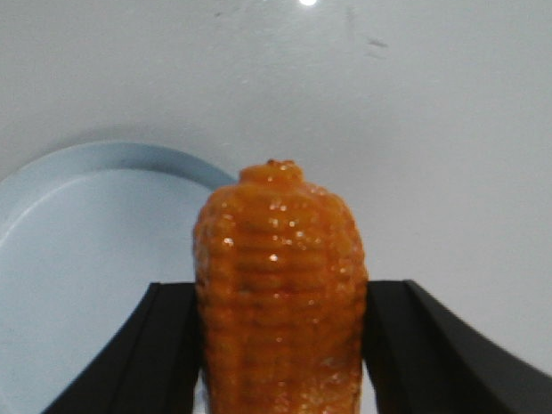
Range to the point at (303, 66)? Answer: 24.2 centimeters, roughly.
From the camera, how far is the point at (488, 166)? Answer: I'd say 24.7 centimeters.
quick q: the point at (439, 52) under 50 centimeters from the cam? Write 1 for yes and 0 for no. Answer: 1
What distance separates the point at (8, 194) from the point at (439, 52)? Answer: ~24.5 centimeters
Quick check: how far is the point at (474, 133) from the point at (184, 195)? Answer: Straight line: 16.5 centimeters.
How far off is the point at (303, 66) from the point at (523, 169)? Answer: Close to 13.7 centimeters.
